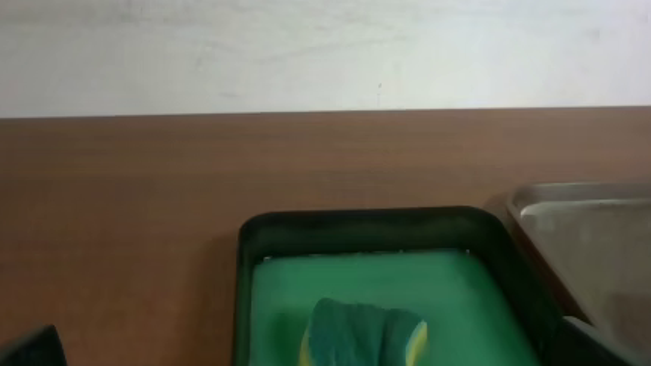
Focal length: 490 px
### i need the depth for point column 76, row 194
Around 450 mm.

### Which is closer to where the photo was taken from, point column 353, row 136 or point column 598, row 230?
Point column 598, row 230.

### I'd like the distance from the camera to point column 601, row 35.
Around 619 mm.

